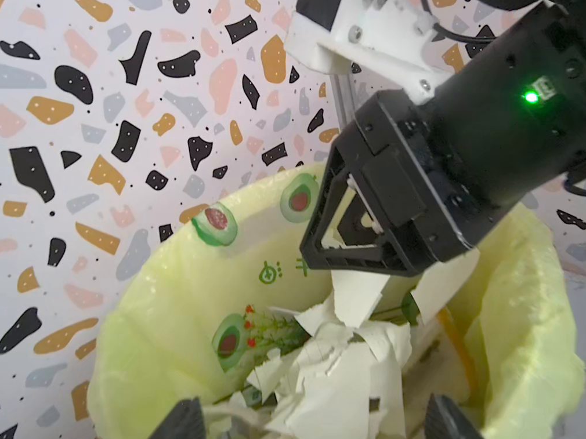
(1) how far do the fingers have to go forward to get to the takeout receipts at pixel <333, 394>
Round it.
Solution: 0.10m from the fingertips.
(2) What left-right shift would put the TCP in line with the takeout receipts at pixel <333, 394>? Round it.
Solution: I'd say 0.01m right.
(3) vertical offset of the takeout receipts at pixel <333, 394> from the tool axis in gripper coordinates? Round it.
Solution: Go 0.12m down.
